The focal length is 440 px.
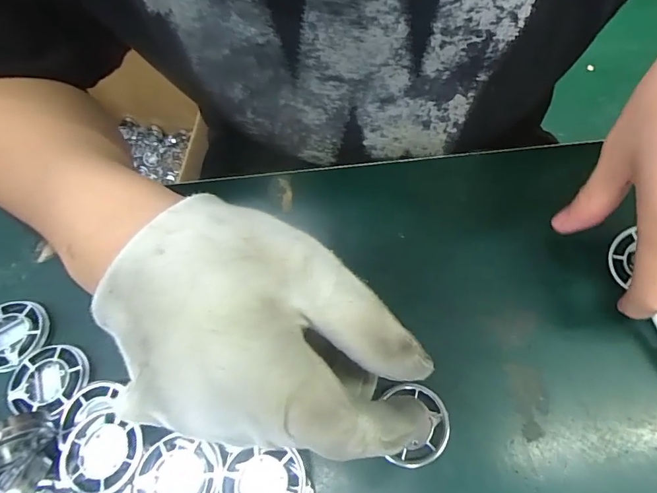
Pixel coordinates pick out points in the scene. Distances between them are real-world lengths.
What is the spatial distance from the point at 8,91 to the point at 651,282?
14.19 inches

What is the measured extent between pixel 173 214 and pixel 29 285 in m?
0.179

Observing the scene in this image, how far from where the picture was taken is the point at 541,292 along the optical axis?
0.859ft

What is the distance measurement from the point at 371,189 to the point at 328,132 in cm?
8.6

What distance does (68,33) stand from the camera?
0.950ft

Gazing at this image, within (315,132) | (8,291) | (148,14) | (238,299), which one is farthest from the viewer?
(315,132)

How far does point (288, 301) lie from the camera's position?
0.522 ft

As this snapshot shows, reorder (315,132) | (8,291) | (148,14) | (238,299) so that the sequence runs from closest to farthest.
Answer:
(238,299)
(148,14)
(8,291)
(315,132)

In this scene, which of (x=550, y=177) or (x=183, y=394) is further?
(x=550, y=177)

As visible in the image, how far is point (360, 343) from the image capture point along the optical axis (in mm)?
163

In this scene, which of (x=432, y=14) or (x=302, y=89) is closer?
(x=432, y=14)

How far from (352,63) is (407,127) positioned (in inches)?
2.76

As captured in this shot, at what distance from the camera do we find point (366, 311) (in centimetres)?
16.6

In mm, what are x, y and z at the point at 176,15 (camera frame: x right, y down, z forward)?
(-88, -137, 263)

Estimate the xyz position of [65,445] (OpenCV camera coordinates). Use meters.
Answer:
(-0.124, 0.095, 0.233)

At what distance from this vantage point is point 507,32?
265 millimetres

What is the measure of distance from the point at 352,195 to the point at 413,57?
107 millimetres

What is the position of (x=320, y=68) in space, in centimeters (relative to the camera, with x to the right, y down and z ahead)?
(-0.4, -12.9, 31.2)

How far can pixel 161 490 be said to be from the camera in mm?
221

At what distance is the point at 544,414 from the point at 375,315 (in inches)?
5.24

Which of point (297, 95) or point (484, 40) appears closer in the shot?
point (484, 40)

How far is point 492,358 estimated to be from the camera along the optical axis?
0.861ft

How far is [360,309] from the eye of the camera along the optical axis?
0.165m
